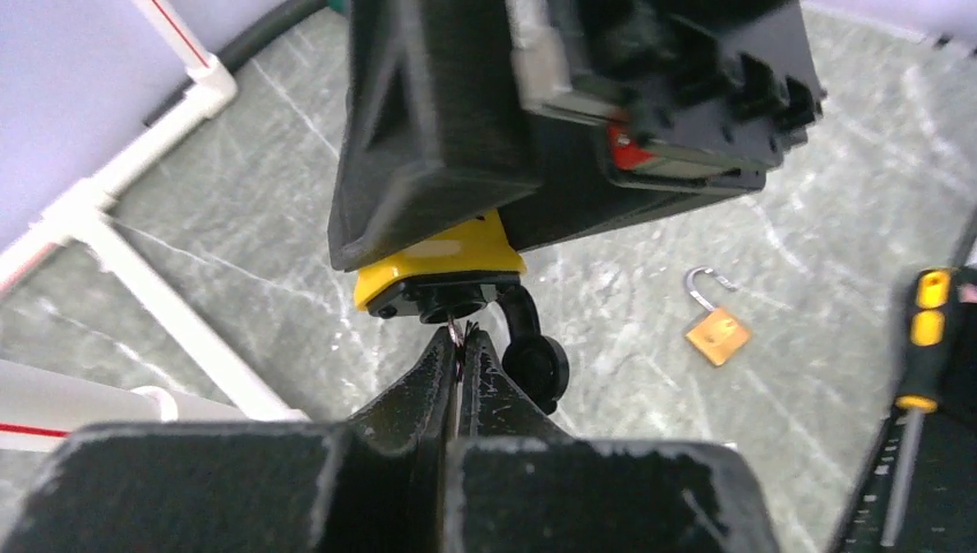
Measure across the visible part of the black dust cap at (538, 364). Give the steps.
Real span ≈ 2.0 cm
Opposite edges: (513, 339), (564, 390)
Apparent span = sqrt((564 - 513)^2 + (390 - 339)^2) = 72 px
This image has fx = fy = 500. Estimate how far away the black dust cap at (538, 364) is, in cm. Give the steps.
Depth = focal length * real span / apparent span = 500 * 2.0 / 72 = 13.9 cm
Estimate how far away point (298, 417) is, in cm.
36.8
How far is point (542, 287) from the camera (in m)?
0.41
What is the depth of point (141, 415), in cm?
19.3
